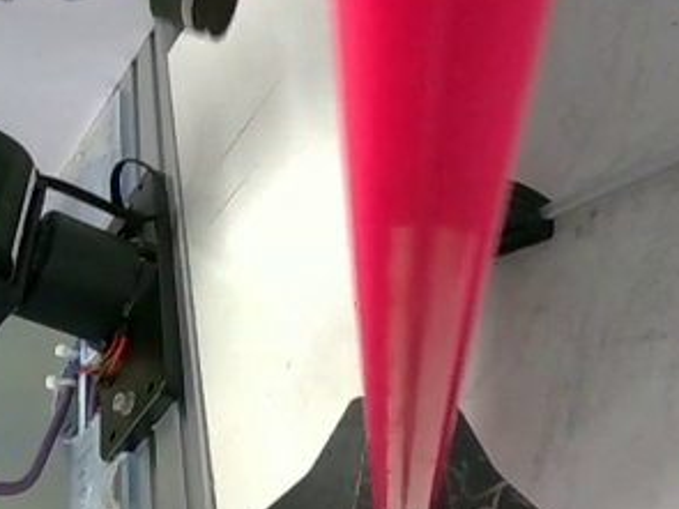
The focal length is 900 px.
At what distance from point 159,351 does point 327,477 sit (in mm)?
364

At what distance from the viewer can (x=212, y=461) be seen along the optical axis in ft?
1.314

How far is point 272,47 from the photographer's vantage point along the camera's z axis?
53.8 cm

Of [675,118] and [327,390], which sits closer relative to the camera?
[675,118]

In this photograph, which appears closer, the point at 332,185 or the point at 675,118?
the point at 675,118

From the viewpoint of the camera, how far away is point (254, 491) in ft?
1.193

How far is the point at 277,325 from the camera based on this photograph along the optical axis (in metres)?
0.401

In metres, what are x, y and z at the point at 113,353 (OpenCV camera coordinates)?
(-0.124, 0.055, 0.504)

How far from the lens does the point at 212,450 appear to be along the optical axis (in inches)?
15.92

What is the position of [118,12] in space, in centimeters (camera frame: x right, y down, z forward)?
(-17.8, -19.5, 75.8)

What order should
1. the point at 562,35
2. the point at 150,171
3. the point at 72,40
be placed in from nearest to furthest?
the point at 562,35
the point at 150,171
the point at 72,40

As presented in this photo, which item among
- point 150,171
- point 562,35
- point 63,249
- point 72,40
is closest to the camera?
point 562,35

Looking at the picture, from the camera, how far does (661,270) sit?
0.237 m

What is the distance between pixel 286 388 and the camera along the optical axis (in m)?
0.375

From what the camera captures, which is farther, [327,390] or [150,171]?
[150,171]

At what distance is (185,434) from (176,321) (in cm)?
7.6

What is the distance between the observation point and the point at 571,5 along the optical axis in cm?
31.5

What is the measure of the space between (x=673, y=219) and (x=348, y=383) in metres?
0.144

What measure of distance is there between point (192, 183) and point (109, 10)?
26.5cm

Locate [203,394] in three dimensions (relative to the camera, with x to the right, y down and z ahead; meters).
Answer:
(-0.065, 0.068, 0.434)

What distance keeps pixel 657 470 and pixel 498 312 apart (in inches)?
3.32

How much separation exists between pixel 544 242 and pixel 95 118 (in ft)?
1.999

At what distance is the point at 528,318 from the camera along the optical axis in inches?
10.72
